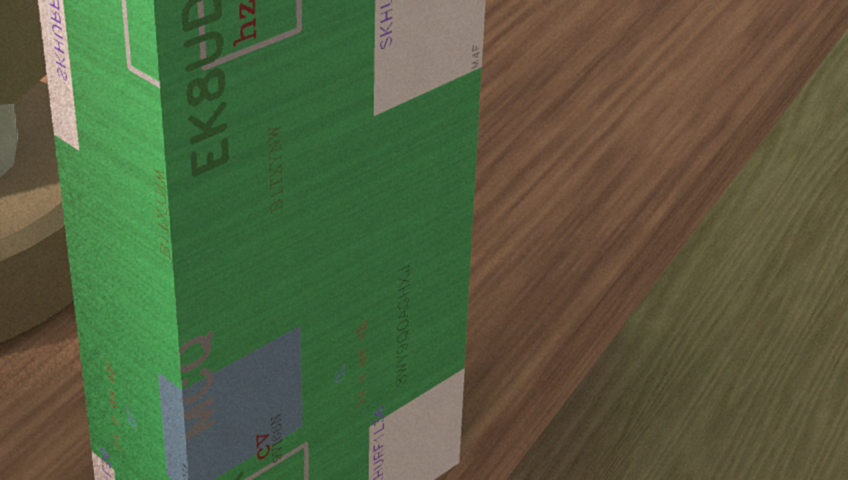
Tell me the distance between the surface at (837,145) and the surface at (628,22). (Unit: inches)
71.8 in
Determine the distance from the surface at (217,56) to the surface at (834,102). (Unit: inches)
I get 91.2 in.
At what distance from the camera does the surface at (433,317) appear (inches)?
Depth: 15.0 in.
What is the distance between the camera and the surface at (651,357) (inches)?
76.3 in.
